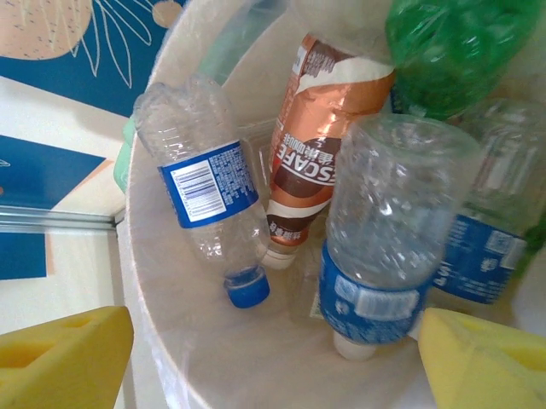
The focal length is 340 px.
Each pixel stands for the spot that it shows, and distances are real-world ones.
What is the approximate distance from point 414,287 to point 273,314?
12.8 centimetres

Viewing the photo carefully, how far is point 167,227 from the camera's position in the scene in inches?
9.14

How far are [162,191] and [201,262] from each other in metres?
0.056

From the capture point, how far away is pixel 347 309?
0.539 feet

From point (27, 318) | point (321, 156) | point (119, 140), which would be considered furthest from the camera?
point (27, 318)

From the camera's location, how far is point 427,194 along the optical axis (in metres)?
0.140

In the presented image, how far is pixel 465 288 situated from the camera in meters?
0.196

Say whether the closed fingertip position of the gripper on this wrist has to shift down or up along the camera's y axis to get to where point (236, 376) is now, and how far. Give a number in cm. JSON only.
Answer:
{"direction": "down", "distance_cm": 6.9}

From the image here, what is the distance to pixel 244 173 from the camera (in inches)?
8.62

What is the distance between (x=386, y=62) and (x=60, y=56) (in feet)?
1.281

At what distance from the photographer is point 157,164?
8.21 inches

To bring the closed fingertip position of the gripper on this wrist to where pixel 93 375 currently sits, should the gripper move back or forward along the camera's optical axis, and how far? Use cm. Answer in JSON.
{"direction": "back", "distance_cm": 1.8}

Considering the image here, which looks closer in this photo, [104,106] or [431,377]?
[431,377]

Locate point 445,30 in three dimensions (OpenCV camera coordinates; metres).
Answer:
(0.076, -0.077, 0.146)

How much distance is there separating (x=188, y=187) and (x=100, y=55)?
307 mm

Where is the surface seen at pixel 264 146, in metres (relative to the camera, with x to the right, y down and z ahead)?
(-0.006, -0.044, 0.258)

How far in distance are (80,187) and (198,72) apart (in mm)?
587

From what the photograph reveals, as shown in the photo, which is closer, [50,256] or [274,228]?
[274,228]

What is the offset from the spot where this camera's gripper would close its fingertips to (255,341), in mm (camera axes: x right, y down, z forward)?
(-12, 60, 134)

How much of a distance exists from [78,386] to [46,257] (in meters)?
0.804

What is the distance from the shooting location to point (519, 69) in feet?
0.576

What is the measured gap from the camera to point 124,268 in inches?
30.29

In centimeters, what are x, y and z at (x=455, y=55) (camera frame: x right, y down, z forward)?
(8.4, -6.8, 15.1)

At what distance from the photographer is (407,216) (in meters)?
0.144

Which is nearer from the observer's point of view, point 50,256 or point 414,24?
point 414,24

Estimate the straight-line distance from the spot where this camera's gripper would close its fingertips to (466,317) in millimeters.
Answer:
49

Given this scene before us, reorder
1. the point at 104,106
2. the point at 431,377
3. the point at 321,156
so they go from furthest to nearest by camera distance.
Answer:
1. the point at 104,106
2. the point at 321,156
3. the point at 431,377
